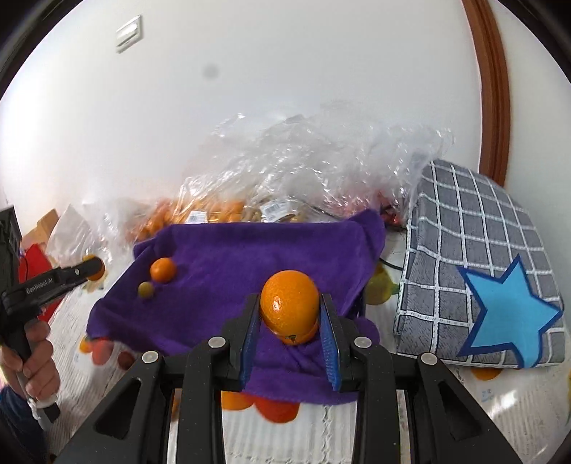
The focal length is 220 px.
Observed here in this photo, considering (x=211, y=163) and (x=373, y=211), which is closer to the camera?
(x=373, y=211)

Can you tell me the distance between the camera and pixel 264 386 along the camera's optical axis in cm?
14.1

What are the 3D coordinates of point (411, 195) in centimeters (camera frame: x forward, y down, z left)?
(25.5, -4.9, -16.4)

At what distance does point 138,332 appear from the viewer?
182 mm

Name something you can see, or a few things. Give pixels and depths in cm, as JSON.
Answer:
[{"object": "purple towel", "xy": [248, 258], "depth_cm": 31.1}, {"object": "smaller greenish fruit", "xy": [146, 289], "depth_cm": 26.1}, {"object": "grey checked cushion", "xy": [466, 228], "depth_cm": 22.4}]

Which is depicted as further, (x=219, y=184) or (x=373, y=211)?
(x=219, y=184)

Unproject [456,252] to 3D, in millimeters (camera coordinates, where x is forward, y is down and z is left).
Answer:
(212, 22, -208)

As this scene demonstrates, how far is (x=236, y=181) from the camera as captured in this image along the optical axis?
414mm

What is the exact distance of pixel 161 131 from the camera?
431 mm

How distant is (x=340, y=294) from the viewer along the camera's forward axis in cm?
22.7

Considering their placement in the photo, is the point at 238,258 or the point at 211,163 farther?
the point at 211,163

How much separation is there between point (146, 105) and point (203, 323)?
0.506 m

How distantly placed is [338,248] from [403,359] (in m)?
0.218

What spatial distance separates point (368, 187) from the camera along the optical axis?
295 mm

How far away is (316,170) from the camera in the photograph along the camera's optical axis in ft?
1.164

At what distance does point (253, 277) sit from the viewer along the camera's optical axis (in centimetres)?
27.7

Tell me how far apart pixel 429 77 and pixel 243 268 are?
1.674 feet

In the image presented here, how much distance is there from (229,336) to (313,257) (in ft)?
0.717
